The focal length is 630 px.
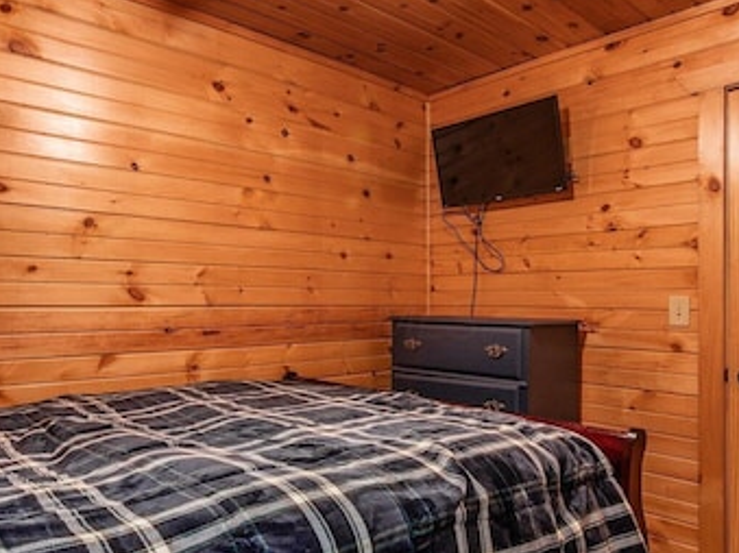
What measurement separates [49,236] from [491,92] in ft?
7.36

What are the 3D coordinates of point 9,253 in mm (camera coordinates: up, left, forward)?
(75, 1225, 2096)

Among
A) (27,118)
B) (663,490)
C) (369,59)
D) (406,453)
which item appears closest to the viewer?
(406,453)

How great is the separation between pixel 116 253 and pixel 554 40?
2.12 meters

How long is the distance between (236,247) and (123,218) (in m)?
0.51

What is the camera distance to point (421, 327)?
2.92 metres

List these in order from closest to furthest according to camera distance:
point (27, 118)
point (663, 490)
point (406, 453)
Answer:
point (406, 453), point (27, 118), point (663, 490)

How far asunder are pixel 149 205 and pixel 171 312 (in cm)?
43

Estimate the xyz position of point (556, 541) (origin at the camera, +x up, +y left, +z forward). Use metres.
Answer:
(-0.56, -0.39, 1.31)

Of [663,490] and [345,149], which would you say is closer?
[663,490]

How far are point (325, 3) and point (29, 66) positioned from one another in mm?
1141

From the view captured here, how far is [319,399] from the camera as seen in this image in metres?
1.99

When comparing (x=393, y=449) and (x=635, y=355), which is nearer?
(x=393, y=449)

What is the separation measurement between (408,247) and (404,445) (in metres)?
2.24

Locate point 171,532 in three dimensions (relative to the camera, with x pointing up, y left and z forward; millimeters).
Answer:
(-369, 286, 869)

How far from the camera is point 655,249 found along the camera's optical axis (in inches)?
107

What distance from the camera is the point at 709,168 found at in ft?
8.46

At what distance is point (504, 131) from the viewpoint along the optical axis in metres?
3.09

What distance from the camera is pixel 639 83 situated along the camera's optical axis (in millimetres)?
2813

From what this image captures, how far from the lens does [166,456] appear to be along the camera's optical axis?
1241mm

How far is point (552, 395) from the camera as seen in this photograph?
8.76 ft

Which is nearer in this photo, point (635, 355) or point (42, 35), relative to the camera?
point (42, 35)

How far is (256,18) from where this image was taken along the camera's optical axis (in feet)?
8.91
